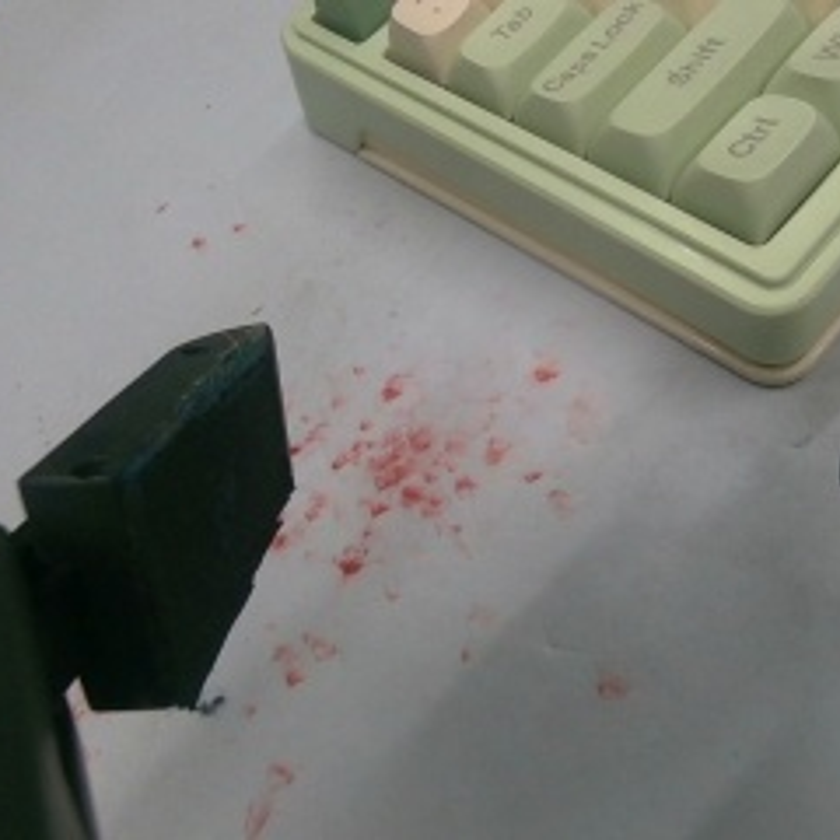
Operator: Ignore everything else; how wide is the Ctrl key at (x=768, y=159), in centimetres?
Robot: 2.2 cm
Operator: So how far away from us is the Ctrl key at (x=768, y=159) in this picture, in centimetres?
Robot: 11.5 cm
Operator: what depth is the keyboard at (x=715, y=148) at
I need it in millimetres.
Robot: 119 mm
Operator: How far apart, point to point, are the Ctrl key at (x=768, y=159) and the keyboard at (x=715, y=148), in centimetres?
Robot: 0.9 cm
